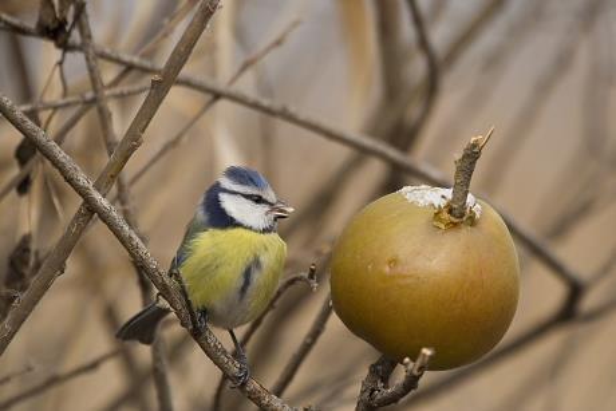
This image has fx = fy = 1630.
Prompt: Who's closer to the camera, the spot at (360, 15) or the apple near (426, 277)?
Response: The apple near (426, 277)

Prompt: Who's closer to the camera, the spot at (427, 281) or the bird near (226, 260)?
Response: The spot at (427, 281)

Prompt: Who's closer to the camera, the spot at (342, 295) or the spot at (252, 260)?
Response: The spot at (342, 295)

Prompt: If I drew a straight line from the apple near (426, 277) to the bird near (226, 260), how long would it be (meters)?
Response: ~0.220 meters

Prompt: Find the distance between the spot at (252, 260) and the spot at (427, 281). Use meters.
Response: ~0.216 meters

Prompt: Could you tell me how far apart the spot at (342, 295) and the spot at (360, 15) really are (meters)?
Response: ~0.406 meters

